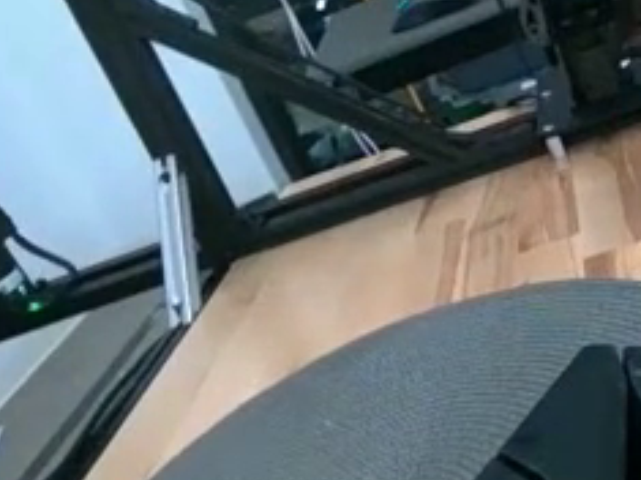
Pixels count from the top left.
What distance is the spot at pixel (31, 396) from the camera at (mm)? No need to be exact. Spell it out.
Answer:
Three thousand two hundred seventy-three millimetres.
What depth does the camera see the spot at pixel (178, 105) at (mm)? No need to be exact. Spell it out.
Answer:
Eight hundred four millimetres.
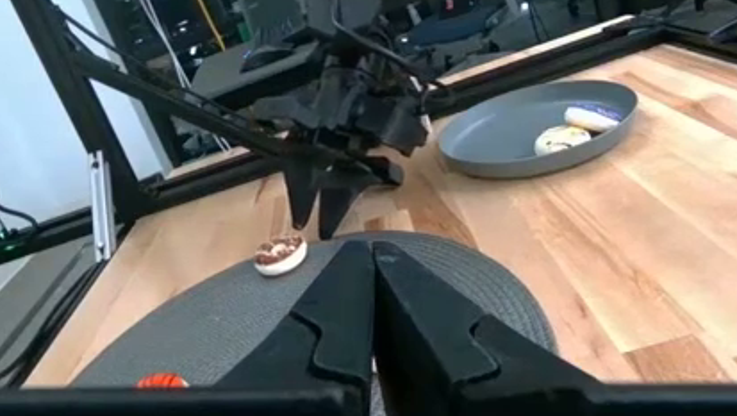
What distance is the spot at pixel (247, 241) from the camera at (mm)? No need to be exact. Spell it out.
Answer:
Five hundred ninety-two millimetres.
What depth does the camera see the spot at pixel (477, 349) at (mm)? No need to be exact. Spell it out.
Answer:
Sixty-eight millimetres.
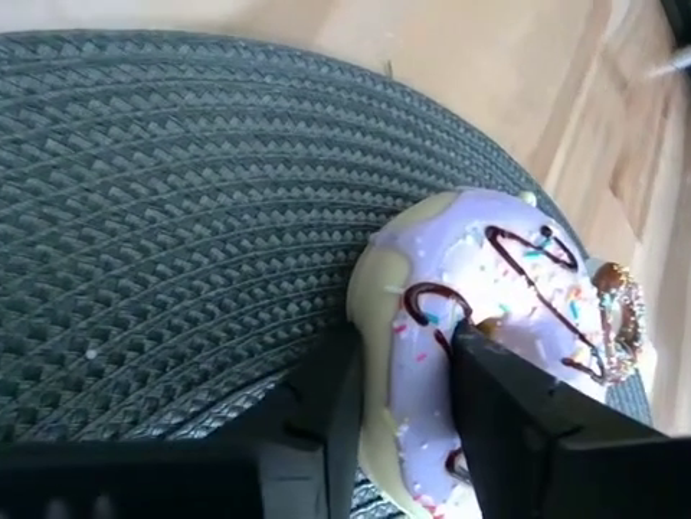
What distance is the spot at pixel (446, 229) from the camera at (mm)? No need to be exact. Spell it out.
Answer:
One hundred millimetres.
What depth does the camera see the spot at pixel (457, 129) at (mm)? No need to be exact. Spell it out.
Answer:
One hundred fifty-one millimetres.
